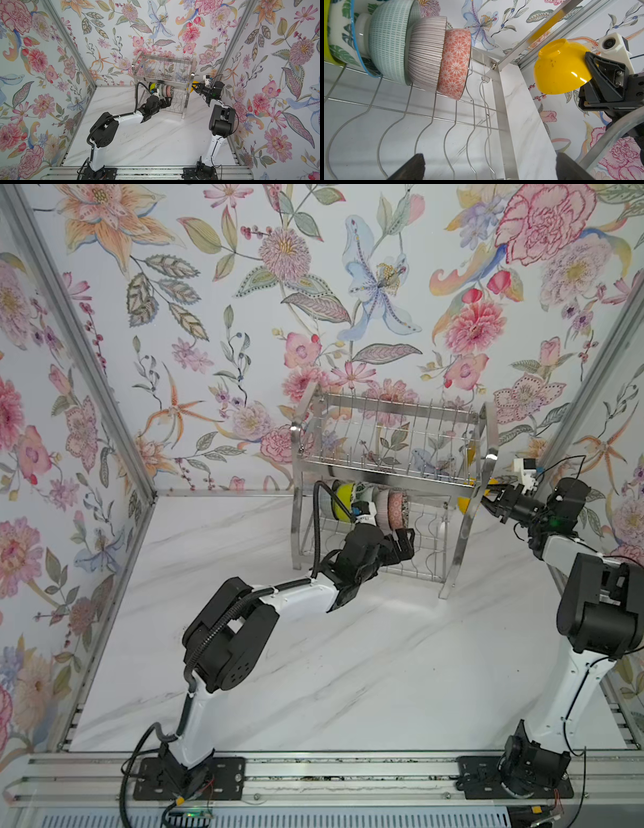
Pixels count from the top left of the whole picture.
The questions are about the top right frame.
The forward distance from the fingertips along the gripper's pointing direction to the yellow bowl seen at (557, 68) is 0.15 m.
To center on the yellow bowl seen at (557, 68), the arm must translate right.
